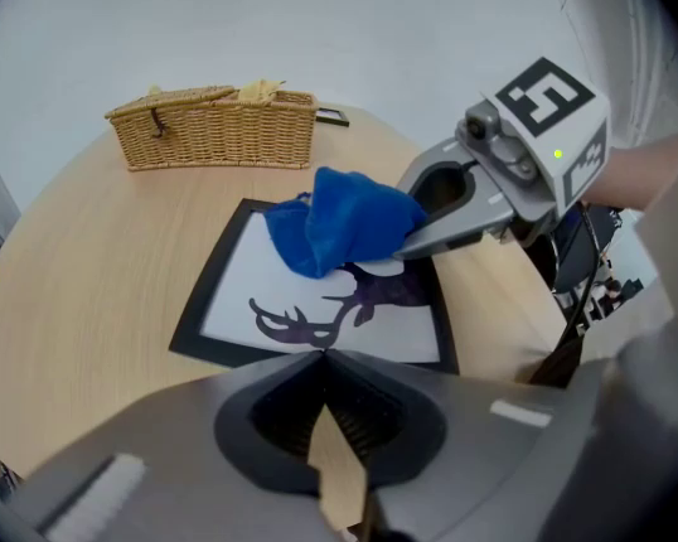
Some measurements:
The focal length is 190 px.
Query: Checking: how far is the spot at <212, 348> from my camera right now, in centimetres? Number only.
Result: 9.6
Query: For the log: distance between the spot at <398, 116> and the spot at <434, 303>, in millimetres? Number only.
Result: 1016
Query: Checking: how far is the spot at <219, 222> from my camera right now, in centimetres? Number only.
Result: 16.1
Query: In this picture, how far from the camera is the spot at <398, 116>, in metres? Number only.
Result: 0.769
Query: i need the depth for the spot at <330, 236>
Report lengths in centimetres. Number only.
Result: 12.8
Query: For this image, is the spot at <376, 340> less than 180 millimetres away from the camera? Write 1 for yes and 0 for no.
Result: 1
